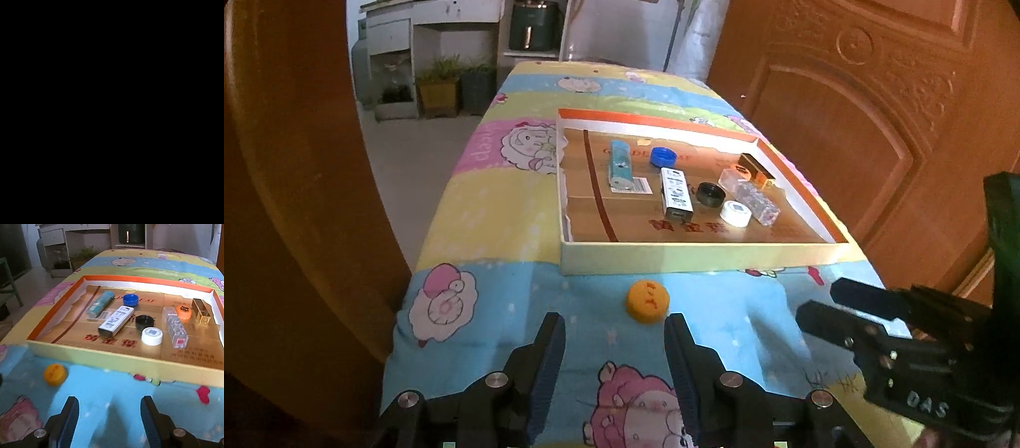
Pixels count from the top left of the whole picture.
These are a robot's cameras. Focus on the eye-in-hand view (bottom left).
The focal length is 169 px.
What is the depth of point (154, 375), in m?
0.200
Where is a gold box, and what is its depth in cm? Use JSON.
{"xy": [202, 313], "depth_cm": 25.5}
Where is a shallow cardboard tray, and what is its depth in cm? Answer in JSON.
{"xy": [129, 360], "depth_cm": 19.1}
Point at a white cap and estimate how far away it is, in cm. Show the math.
Position in the image: (151, 335)
Edge pixels: (141, 335), (162, 338)
Apparent span = √((162 - 141)² + (338 - 335)²) = 21 px
Actual span ≈ 3.0 cm
Depth = focal length · actual span / apparent span = 169 · 3.0 / 21 = 24.1 cm
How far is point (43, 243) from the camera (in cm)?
149.6
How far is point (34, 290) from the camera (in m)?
1.694
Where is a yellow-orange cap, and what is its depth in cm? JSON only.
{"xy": [55, 374], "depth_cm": 20.6}
